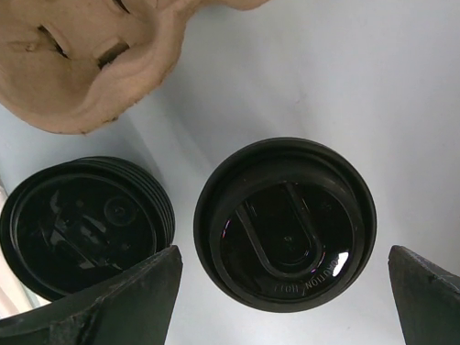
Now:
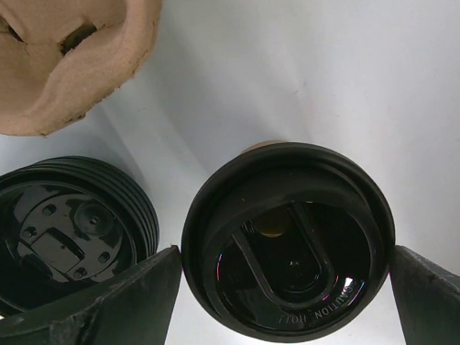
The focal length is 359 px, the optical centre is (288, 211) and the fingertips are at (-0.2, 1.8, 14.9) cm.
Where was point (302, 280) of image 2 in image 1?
[294, 254]
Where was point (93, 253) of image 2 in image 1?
[118, 241]
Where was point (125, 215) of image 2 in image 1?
[148, 205]
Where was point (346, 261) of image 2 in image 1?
[332, 237]
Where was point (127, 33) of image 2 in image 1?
[158, 48]
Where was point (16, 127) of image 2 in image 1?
[62, 126]
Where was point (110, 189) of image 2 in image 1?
[135, 182]
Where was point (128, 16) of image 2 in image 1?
[159, 35]
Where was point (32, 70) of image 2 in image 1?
[73, 81]
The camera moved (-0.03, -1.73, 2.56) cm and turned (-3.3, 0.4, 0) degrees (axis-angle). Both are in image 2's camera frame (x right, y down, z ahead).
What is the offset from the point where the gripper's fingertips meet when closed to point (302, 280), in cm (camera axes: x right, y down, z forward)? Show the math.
Same point in image 1: (294, 254)
Lens distortion: small
With the camera's turn undone = (294, 254) rotated by (3.3, -0.4, 0) degrees = (291, 233)
Disparity in y = 233 - 280 = -47 px
Pixels from centre = 233 - 211 = 22 px
Depth = (focal length * move down - pixels from centre * move ahead) / disparity = (359 * (-1.73) - 22 * 2.56) / (-47) = (-621.07 - 56.32) / (-47) = -677.39 / (-47) = 14.4 cm
Right of the camera = (x - centre x) * depth / focal length = (302 - 288) * 14.4 / 359 = 0.6 cm
Down from the camera = (y - centre y) * depth / focal length = (280 - 211) * 14.4 / 359 = 2.8 cm
Offset = (right, down, depth) - fingertips = (0.6, 2.8, 14.4) - (-0.2, 1.8, 14.9) = (0.8, 1.0, -0.5) cm
Between the fingers? yes
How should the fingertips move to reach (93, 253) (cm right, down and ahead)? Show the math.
Same point in image 1: (118, 241)
Lens distortion: small
With the camera's turn undone = (118, 241) rotated by (3.3, -0.4, 0) degrees = (115, 220)
Disparity in y = 220 - 253 = -33 px
Pixels from centre = 220 - 211 = 9 px
Depth = (focal length * move down - pixels from centre * move ahead) / disparity = (359 * (-1.73) - 9 * 2.56) / (-33) = (-621.07 - 23.04) / (-33) = -644.11 / (-33) = 19.5 cm
Right of the camera = (x - centre x) * depth / focal length = (93 - 288) * 19.5 / 359 = -10.6 cm
Down from the camera = (y - centre y) * depth / focal length = (253 - 211) * 19.5 / 359 = 2.3 cm
Offset = (right, down, depth) - fingertips = (-10.6, 2.3, 19.5) - (-0.2, 1.8, 14.9) = (-10.4, 0.5, 4.6) cm
Between the fingers? no
